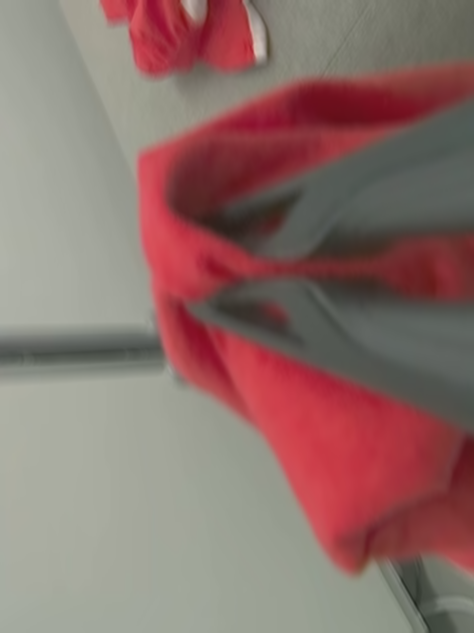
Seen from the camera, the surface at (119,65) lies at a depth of 65 cm.
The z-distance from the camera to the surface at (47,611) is 58 cm.
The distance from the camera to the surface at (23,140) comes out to 101 cm.
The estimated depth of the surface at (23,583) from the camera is 59 cm.
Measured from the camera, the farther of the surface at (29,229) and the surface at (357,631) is the surface at (29,229).
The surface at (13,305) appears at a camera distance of 79 cm.
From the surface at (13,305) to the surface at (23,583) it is 33 cm.
